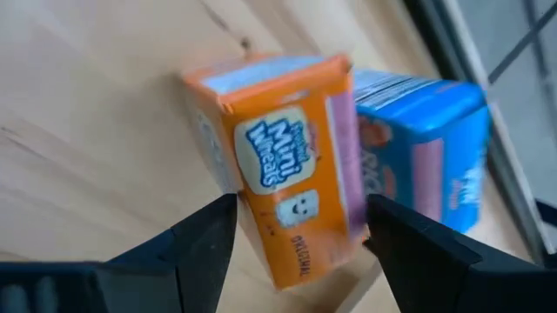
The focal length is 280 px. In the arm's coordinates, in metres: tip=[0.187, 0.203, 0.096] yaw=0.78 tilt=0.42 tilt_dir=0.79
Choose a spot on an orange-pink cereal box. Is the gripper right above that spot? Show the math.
Orange-pink cereal box: pixel (283, 165)
Going straight down, the gripper lands at: (306, 208)
Offset right in the picture: about -0.014 m
Offset up in the picture: about 0.024 m
Picture right, in the arm's axes = (cos(yaw), sin(yaw)) = (cos(0.78), sin(0.78)) = (0.711, 0.703)
Picture up, in the arm's axes = (-sin(yaw), cos(yaw)) = (-0.703, 0.711)
Move = offset right * picture right + offset up * picture up = -0.014 * (0.711, 0.703) + 0.024 * (-0.703, 0.711) = (-0.027, 0.007) m
New position = tip + move = (0.187, 0.203) + (-0.027, 0.007) = (0.160, 0.210) m
Length of the move = sqrt((-0.027)^2 + 0.007^2) = 0.028 m
Lined up (within 0.02 m)? 0.028 >= 0.02, so no
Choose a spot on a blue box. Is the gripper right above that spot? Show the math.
Blue box: pixel (422, 143)
Going straight down, the gripper lands at: (306, 208)
Offset right in the picture: about 0.042 m
Offset up in the picture: about 0.025 m
Picture right, in the arm's axes = (cos(yaw), sin(yaw)) = (cos(0.78), sin(0.78)) = (0.711, 0.703)
Picture up, in the arm's axes = (-sin(yaw), cos(yaw)) = (-0.703, 0.711)
Move = offset right * picture right + offset up * picture up = 0.042 * (0.711, 0.703) + 0.025 * (-0.703, 0.711) = (0.012, 0.047) m
New position = tip + move = (0.187, 0.203) + (0.012, 0.047) = (0.199, 0.250) m
Length of the move = sqrt(0.012^2 + 0.047^2) = 0.049 m
Lined up (within 0.02 m)? 0.049 >= 0.02, so no
